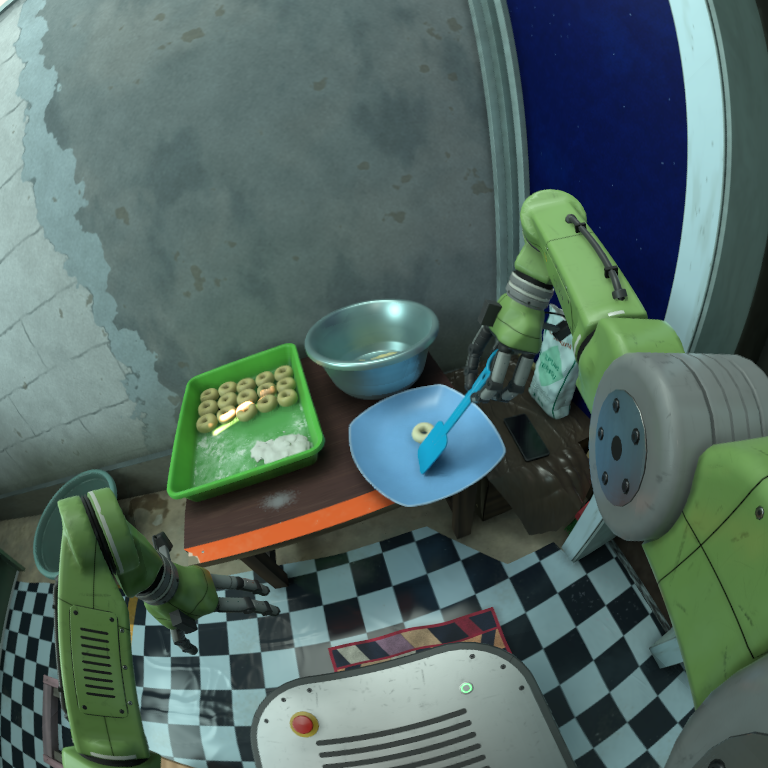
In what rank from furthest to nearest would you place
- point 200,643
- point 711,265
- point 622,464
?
point 200,643, point 711,265, point 622,464

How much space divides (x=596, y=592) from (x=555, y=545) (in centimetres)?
17.5

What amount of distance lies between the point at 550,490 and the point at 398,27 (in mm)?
1172

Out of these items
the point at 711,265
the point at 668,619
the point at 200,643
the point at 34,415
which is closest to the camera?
the point at 711,265

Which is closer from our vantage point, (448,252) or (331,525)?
(331,525)

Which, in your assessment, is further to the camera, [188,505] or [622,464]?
[188,505]

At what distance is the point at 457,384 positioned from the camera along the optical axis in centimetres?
98.3

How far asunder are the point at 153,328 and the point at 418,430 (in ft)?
2.45

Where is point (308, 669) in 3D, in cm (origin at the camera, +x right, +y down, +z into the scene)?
(-17.3, 65.5, 55.6)

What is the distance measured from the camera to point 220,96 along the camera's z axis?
0.49m

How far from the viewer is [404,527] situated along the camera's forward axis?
849 millimetres

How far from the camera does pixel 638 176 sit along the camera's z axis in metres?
0.41

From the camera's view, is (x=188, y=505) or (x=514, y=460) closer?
(x=188, y=505)

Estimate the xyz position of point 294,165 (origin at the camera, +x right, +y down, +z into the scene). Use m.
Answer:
(-0.207, -0.506, 0.641)

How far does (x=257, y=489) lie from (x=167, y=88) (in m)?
0.92

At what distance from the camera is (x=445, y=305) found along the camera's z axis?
0.96 meters

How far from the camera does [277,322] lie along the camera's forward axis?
2.809ft

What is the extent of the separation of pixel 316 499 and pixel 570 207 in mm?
566

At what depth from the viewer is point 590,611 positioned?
55.2 centimetres

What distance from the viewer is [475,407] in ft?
2.06

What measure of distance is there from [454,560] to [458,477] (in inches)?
14.53

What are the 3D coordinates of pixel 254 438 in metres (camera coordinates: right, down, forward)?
(-0.280, 0.118, 0.680)

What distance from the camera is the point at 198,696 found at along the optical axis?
470 mm
